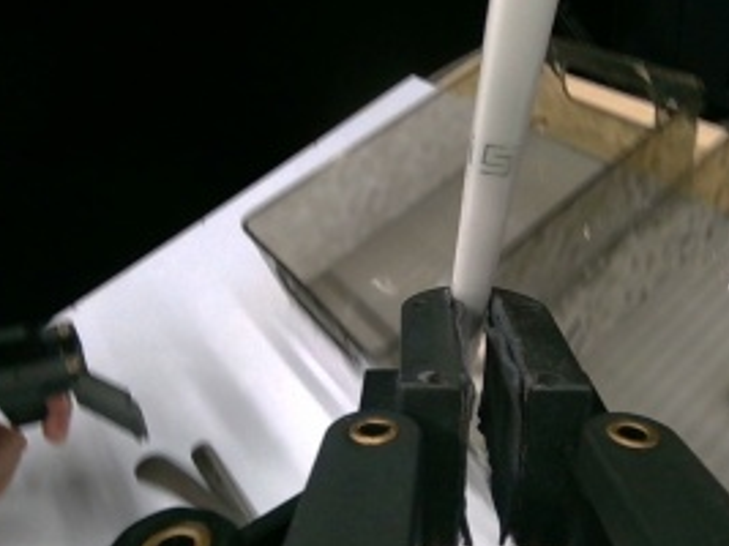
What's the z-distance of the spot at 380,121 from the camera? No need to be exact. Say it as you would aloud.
Fifty-six centimetres.
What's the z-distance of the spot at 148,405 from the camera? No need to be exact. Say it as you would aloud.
Forty-one centimetres.
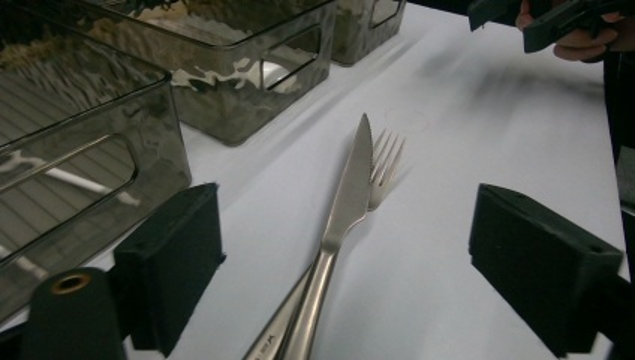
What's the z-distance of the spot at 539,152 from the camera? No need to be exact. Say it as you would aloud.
Twenty-eight centimetres.
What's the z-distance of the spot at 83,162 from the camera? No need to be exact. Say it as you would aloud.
Twenty-two centimetres.
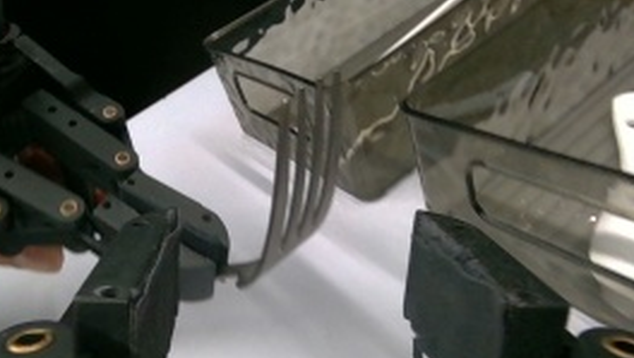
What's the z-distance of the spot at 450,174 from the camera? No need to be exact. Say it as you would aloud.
Twenty-three centimetres.
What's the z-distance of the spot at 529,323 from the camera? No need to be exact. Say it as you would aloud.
Seven centimetres.
